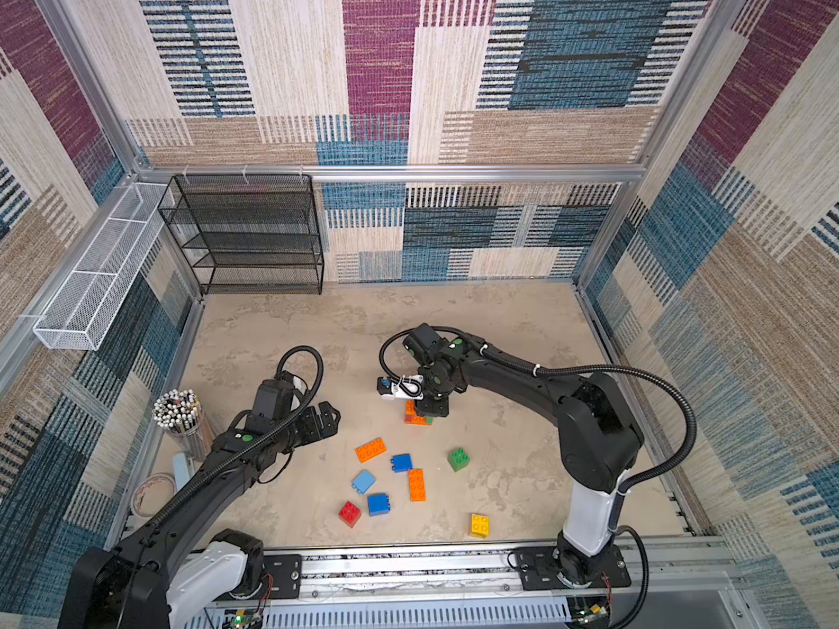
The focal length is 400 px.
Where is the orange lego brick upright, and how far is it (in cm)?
(416, 488), 85.0 cm
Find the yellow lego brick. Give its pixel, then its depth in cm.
(480, 527), 77.1 cm
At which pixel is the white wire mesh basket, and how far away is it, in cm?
(87, 303), 73.1 cm
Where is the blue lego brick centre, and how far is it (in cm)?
(402, 463), 88.6 cm
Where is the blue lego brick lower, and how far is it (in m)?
(379, 503), 0.818 m
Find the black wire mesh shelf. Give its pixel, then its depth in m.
(239, 233), 1.119 m
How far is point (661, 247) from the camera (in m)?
0.927
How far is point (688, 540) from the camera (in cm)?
82.4
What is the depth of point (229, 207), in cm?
105.1
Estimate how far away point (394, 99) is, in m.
0.849
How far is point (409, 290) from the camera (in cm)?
122.1
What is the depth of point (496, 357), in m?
0.620
